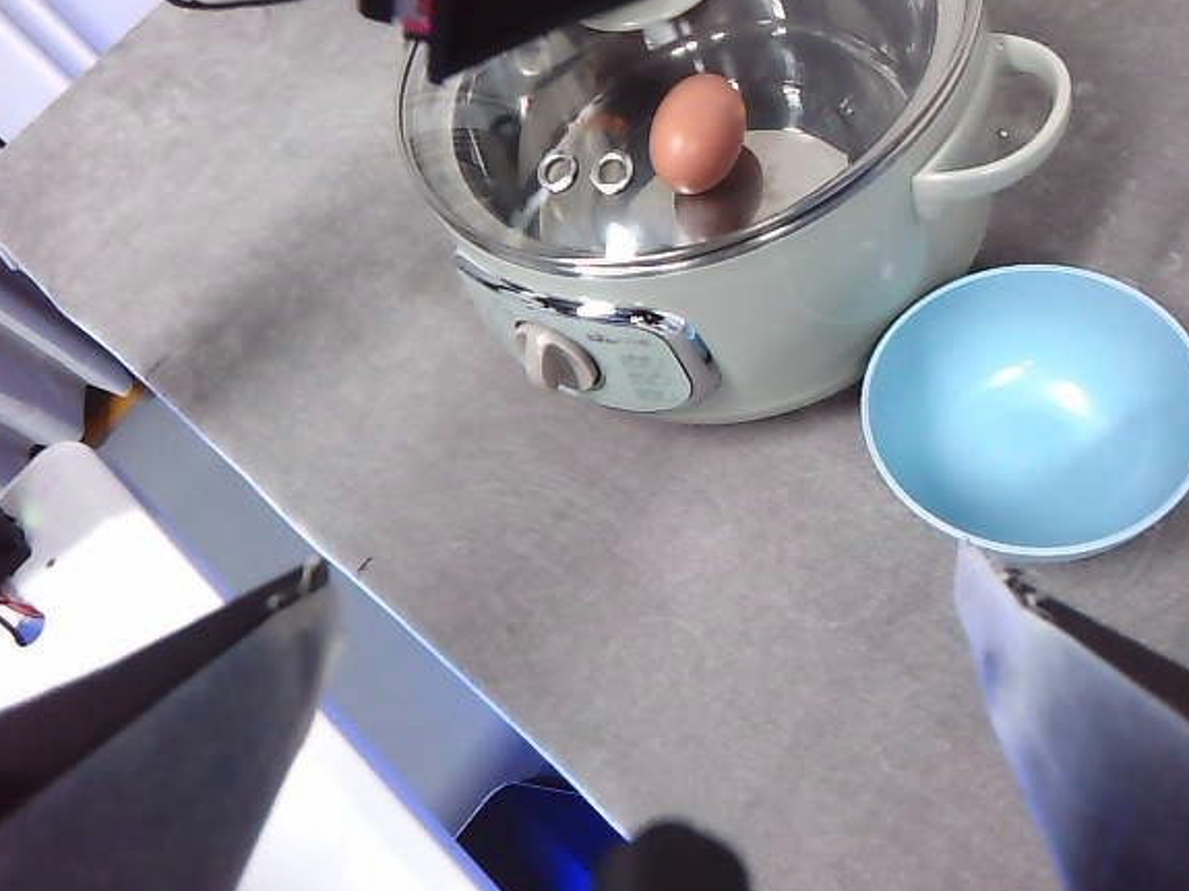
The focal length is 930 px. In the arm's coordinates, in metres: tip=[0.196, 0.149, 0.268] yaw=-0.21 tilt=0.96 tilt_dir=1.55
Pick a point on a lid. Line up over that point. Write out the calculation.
Lid: pixel (846, 36)
Spot straight below the gripper: (820, 839)
Offset right in the picture ~ 0.048 m
Offset up in the picture ~ 0.328 m
Picture right, in the arm's axes = (cos(yaw), sin(yaw)) = (cos(-0.21), sin(-0.21)) = (0.978, -0.208)
Picture up, in the arm's axes = (-sin(yaw), cos(yaw)) = (0.208, 0.978)
Move = offset right * picture right + offset up * picture up = 0.048 * (0.978, -0.208) + 0.328 * (0.208, 0.978) = (0.115, 0.311) m
Target = tip + move = (0.196, 0.149) + (0.115, 0.311) = (0.311, 0.460) m
Distance to move = sqrt(0.115**2 + 0.311**2) = 0.332 m
Already lined up (within 0.02 m)? 0.332 >= 0.02, so no
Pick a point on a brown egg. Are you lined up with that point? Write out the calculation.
Brown egg: pixel (699, 131)
Spot straight below the gripper: (820, 839)
Offset right in the picture ~ -0.021 m
Offset up in the picture ~ 0.275 m
Picture right, in the arm's axes = (cos(yaw), sin(yaw)) = (cos(-0.21), sin(-0.21)) = (0.978, -0.208)
Picture up, in the arm's axes = (-sin(yaw), cos(yaw)) = (0.208, 0.978)
Move = offset right * picture right + offset up * picture up = -0.021 * (0.978, -0.208) + 0.275 * (0.208, 0.978) = (0.037, 0.273) m
Target = tip + move = (0.196, 0.149) + (0.037, 0.273) = (0.233, 0.422) m
Distance to move = sqrt(0.037**2 + 0.273**2) = 0.275 m
Lined up (within 0.02 m)? 0.275 >= 0.02, so no
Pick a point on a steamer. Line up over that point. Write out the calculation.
Steamer: pixel (805, 306)
Spot straight below the gripper: (820, 839)
Offset right in the picture ~ 0.018 m
Offset up in the picture ~ 0.166 m
Picture right, in the arm's axes = (cos(yaw), sin(yaw)) = (cos(-0.21), sin(-0.21)) = (0.978, -0.208)
Picture up, in the arm's axes = (-sin(yaw), cos(yaw)) = (0.208, 0.978)
Move = offset right * picture right + offset up * picture up = 0.018 * (0.978, -0.208) + 0.166 * (0.208, 0.978) = (0.052, 0.159) m
Target = tip + move = (0.196, 0.149) + (0.052, 0.159) = (0.248, 0.308) m
Distance to move = sqrt(0.052**2 + 0.159**2) = 0.167 m
Already lined up (within 0.02 m)? 0.167 >= 0.02, so no
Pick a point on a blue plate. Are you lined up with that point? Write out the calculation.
Blue plate: pixel (1037, 410)
Spot straight below the gripper: (820, 839)
Offset right in the picture ~ 0.104 m
Offset up in the picture ~ 0.157 m
Picture right, in the arm's axes = (cos(yaw), sin(yaw)) = (cos(-0.21), sin(-0.21)) = (0.978, -0.208)
Picture up, in the arm's axes = (-sin(yaw), cos(yaw)) = (0.208, 0.978)
Move = offset right * picture right + offset up * picture up = 0.104 * (0.978, -0.208) + 0.157 * (0.208, 0.978) = (0.134, 0.132) m
Target = tip + move = (0.196, 0.149) + (0.134, 0.132) = (0.330, 0.281) m
Distance to move = sqrt(0.134**2 + 0.132**2) = 0.188 m
Lined up (within 0.02 m)? 0.188 >= 0.02, so no
